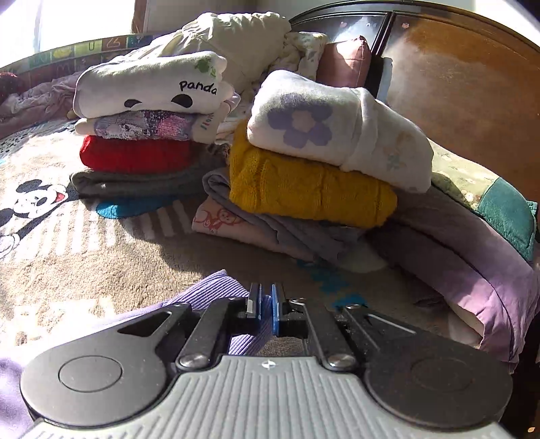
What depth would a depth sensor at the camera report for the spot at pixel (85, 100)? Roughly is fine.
Approximately 21cm.

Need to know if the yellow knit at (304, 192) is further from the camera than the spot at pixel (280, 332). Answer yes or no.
Yes.

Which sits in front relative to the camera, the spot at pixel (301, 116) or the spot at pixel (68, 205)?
The spot at pixel (301, 116).

